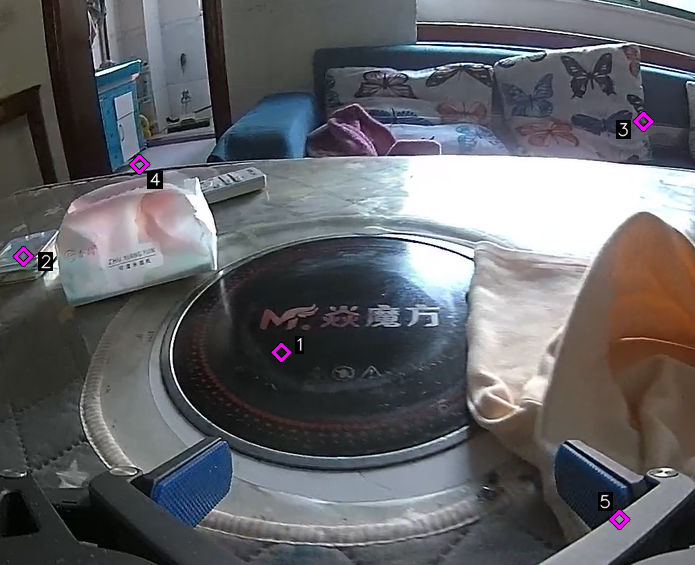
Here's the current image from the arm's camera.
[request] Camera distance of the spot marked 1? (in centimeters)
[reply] Seen from the camera, the spot marked 1 lies at a depth of 28.6cm.
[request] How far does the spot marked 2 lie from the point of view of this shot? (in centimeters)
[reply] From the lens, the spot marked 2 is about 39.0cm away.
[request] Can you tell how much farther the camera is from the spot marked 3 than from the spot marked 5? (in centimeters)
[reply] The depth of the spot marked 3 minus the depth of the spot marked 5 comes out to 161.0cm.
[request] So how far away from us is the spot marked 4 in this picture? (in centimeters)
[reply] In camera coordinates, the spot marked 4 has a depth of 314.5cm.
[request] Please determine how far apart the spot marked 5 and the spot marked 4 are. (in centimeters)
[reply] The straight-line distance between the spot marked 5 and the spot marked 4 is 351.2cm.
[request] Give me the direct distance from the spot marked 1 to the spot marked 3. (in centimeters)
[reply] Straight-line distance, the spot marked 1 to the spot marked 3: 197.2cm.
